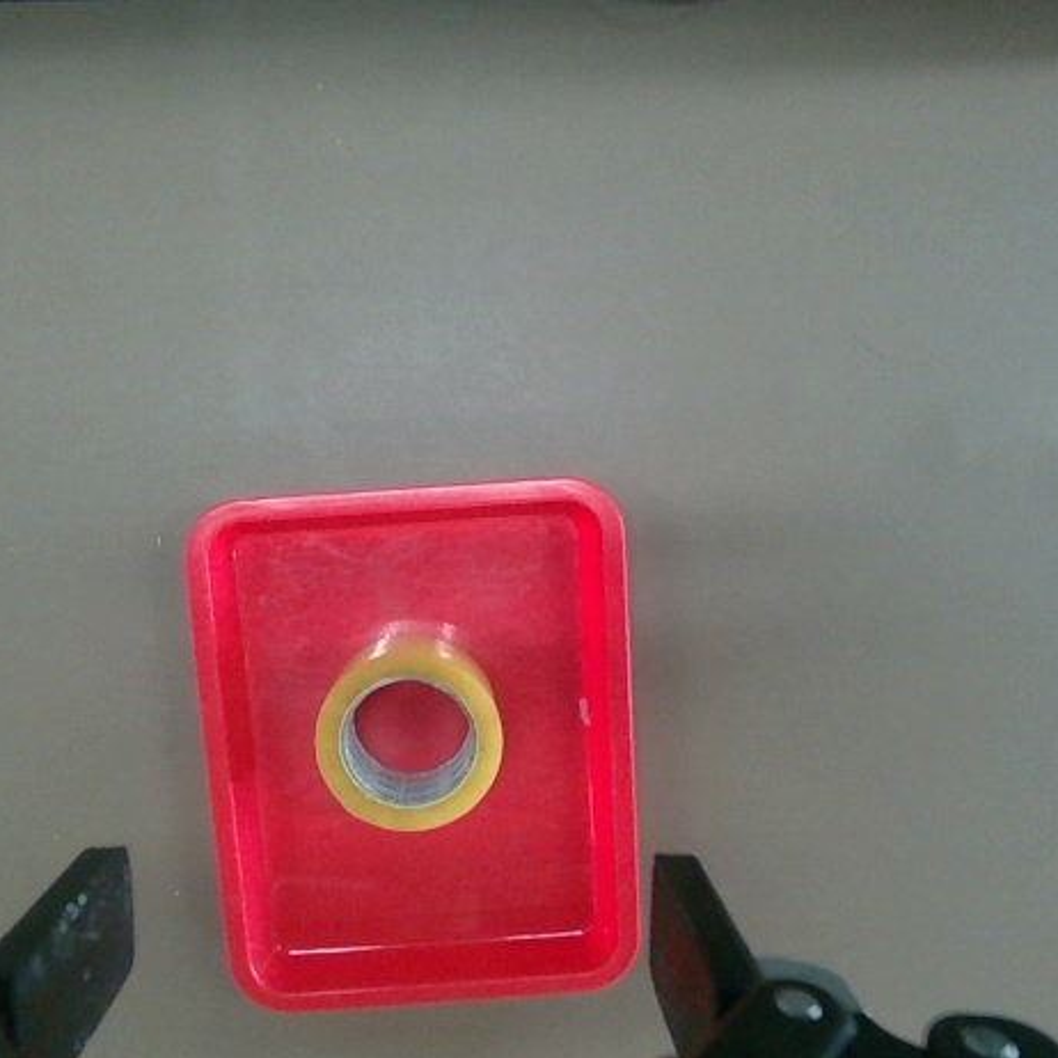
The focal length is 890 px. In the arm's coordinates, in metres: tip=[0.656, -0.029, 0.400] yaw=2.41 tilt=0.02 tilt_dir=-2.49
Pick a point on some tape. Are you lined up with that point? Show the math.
Tape: pixel (395, 800)
Going straight down, the gripper lands at: (433, 588)
Error right in the image ~ -0.025 m
Error up in the image ~ -0.125 m
Image right, in the arm's axes = (cos(yaw), sin(yaw)) = (cos(2.41), sin(2.41)) = (-0.744, 0.668)
Image up, in the arm's axes = (-sin(yaw), cos(yaw)) = (-0.668, -0.744)
Move = error right * image right + error up * image up = -0.025 * (-0.744, 0.668) + (-0.125) * (-0.668, -0.744) = (0.102, 0.076) m
Goal = tip + move = (0.656, -0.029) + (0.102, 0.076) = (0.758, 0.047) m
Distance to move = sqrt(0.102**2 + 0.076**2) = 0.127 m
Lined up (within 0.02 m)? 0.127 >= 0.02, so no
